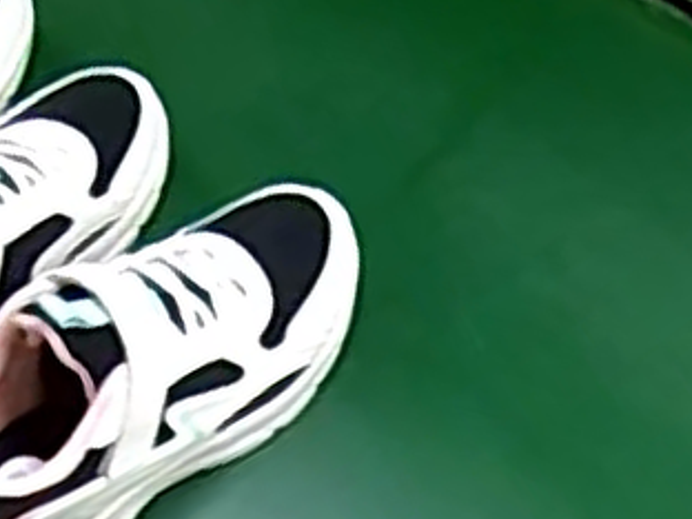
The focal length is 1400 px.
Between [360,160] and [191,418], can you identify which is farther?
[360,160]

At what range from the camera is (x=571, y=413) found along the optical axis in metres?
0.717

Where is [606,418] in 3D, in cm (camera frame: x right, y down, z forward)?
(13.3, 8.1, 71.8)

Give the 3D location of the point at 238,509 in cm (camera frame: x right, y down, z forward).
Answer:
(-5.1, 11.8, 66.9)

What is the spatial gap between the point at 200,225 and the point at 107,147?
6.9cm

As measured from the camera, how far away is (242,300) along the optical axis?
2.136 feet

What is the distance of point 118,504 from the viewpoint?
2.036 ft

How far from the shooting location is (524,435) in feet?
2.315

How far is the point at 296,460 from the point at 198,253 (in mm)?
111

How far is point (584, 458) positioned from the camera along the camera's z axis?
0.702 m

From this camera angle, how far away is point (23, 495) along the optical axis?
57.0cm

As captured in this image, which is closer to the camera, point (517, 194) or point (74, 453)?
point (74, 453)

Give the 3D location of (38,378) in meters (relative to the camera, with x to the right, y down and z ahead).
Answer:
(-0.141, 0.054, 0.647)

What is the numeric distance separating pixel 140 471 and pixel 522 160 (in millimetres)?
291

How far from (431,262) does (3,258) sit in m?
0.230

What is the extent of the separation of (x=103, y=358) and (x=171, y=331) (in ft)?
0.151

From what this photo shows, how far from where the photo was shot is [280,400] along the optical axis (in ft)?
2.211

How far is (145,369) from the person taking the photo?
0.592m

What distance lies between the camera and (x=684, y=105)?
805 millimetres

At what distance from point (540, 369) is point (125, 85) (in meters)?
0.262
